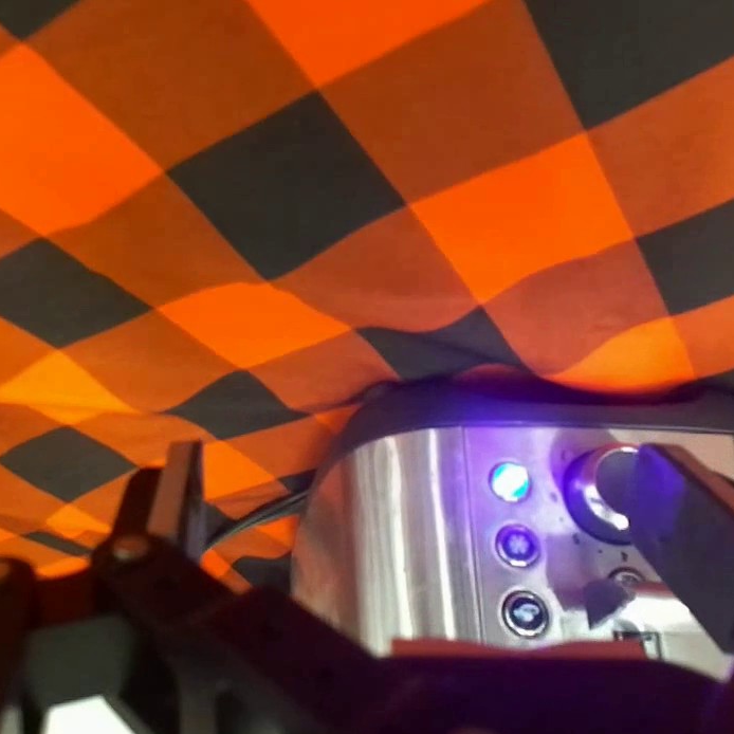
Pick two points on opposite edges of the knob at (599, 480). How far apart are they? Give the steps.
Real span ~ 2.6 cm
Edge pixels: (596, 538), (602, 447)
Apparent span = sqrt((602 - 596)**2 + (538 - 447)**2) = 91 px
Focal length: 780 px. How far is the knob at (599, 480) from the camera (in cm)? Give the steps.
Distance = focal length * real span / apparent span = 780 * 2.6 / 91 = 22.3 cm
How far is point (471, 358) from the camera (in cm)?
23.4
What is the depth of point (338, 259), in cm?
20.1
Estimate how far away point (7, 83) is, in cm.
15.9
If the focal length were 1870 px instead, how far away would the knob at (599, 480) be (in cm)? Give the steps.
Distance = focal length * real span / apparent span = 1870 * 2.6 / 91 = 53.4 cm
